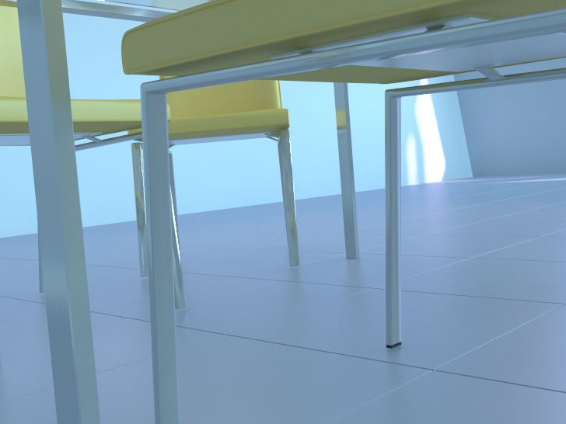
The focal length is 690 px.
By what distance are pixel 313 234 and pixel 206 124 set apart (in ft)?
2.81

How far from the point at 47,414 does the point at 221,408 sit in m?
0.19

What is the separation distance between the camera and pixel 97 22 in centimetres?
371

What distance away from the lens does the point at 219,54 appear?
530 mm

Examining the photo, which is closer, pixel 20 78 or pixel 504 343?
pixel 504 343

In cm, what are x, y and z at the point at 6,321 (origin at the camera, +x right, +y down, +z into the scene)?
(-51, 20, 124)

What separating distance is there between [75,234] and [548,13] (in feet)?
1.01

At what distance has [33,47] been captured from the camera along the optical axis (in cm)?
44

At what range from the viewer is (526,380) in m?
0.74

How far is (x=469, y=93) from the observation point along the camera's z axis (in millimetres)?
6351

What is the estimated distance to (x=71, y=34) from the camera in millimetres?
3602

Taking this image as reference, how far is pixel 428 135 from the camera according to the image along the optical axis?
596 cm

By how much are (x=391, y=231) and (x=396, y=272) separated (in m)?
0.06

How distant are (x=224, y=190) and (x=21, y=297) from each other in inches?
113

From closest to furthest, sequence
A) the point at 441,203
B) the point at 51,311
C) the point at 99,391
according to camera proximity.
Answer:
the point at 51,311 < the point at 99,391 < the point at 441,203

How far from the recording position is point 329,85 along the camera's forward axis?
5052 mm

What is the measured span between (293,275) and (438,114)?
4.88m

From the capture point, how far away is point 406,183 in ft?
18.7

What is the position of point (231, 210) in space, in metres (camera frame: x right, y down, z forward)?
(-0.31, -0.01, 4.10)

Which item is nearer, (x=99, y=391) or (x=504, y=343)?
(x=99, y=391)

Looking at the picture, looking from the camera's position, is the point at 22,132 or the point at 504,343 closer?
the point at 504,343

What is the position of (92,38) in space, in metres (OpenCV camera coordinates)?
(-1.03, -0.95, 3.69)

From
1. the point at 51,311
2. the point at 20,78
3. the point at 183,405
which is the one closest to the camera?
the point at 51,311
